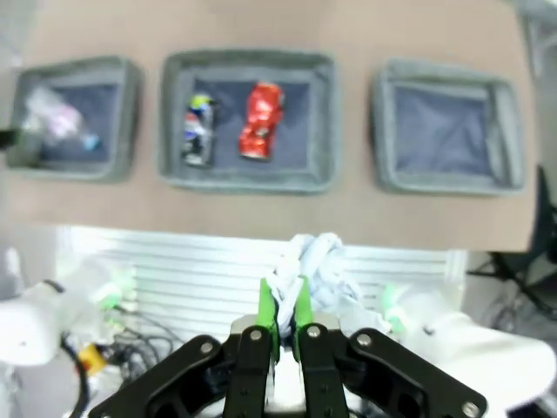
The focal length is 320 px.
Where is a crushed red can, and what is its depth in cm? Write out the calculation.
Location: (265, 100)
Endpoints: (246, 117), (277, 124)
Span in the image = √((277 − 246)² + (124 − 117)²) = 32 px
Real span ≈ 5.2 cm
Distance = focal length × real span ÷ span in the image = 320 × 5.2 ÷ 32 = 52.0 cm
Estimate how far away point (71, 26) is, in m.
0.519
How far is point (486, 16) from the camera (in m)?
0.512
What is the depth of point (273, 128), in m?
0.520
